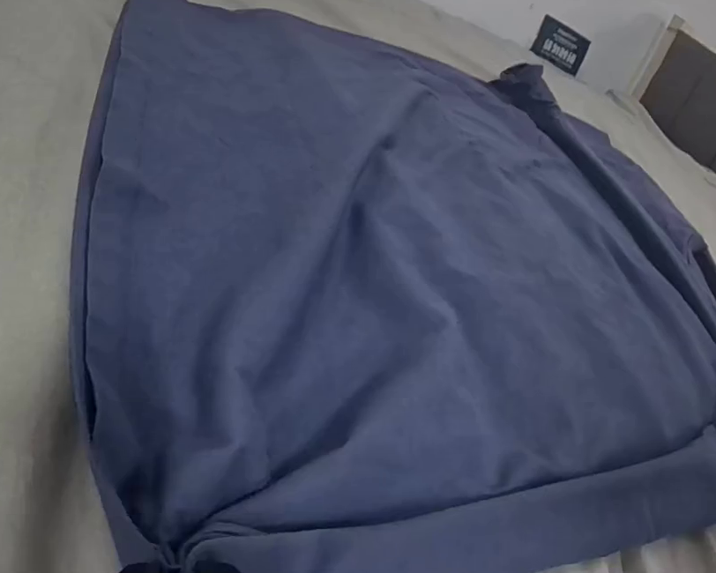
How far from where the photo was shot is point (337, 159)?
0.257 m

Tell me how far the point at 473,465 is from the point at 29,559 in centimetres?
14.9

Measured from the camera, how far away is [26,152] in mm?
187

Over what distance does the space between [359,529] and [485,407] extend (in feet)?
0.258

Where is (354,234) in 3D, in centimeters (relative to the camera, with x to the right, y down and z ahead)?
(-0.1, -2.3, 22.6)

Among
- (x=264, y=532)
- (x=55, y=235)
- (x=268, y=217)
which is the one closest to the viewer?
(x=264, y=532)

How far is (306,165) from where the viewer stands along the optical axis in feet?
0.805

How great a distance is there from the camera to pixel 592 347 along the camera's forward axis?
0.251 m

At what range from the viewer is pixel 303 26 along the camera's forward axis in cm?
39.1

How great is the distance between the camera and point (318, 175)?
0.241m

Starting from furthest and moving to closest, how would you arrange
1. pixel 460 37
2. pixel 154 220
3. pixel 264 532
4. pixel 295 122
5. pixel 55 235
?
pixel 460 37 → pixel 295 122 → pixel 154 220 → pixel 55 235 → pixel 264 532

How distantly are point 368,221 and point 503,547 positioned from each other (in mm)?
145

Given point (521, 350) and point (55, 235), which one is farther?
point (521, 350)

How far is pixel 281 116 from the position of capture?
271mm

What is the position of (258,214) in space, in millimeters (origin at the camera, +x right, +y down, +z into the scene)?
(-41, -31, 209)

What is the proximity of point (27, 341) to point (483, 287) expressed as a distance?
0.645 feet

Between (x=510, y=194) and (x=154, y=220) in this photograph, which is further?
(x=510, y=194)

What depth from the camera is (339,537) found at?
134 mm

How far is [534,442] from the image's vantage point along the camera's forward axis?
19.8 centimetres

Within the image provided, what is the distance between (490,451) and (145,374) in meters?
0.129

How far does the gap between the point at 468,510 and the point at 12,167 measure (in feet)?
0.745

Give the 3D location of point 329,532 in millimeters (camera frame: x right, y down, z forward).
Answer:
(-5, 69, 133)

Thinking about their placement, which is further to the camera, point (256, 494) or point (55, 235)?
point (55, 235)
